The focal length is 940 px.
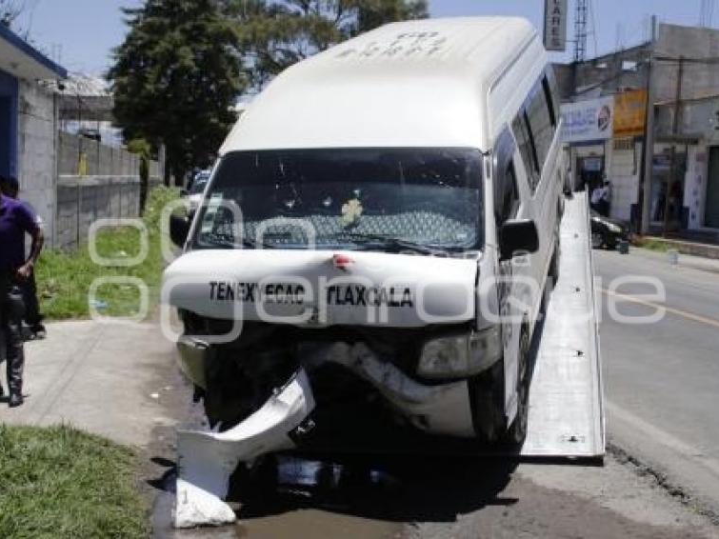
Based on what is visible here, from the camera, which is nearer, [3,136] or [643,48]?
[3,136]

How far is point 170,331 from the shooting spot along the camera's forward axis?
36.4 ft

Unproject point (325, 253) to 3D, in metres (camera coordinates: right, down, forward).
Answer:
(-0.20, -0.09, 5.53)

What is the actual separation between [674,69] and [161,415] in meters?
35.5

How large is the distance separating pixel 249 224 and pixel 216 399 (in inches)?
45.7

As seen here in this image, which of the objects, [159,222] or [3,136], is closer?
[3,136]

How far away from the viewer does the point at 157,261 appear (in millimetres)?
17709

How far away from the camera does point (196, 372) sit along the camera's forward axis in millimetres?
5935

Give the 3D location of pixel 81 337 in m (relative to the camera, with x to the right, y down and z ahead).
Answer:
(-3.05, 0.75, 10.24)

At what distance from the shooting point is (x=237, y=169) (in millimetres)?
6482

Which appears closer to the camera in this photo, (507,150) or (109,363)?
(507,150)

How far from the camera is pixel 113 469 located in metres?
5.75

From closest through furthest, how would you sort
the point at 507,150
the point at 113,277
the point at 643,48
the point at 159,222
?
the point at 507,150 → the point at 113,277 → the point at 159,222 → the point at 643,48

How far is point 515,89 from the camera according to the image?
814 centimetres

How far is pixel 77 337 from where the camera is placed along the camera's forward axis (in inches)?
403

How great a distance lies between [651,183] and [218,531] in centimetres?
3195

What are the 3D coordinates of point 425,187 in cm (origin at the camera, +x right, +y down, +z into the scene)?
(43, -53, 606)

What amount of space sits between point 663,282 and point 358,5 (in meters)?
42.9

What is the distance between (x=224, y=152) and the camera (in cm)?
662

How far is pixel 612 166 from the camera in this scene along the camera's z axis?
125 ft

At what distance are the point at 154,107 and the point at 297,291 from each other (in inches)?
1785

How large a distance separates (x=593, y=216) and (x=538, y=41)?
1700cm

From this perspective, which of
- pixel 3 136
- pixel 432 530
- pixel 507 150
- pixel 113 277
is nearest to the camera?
pixel 432 530
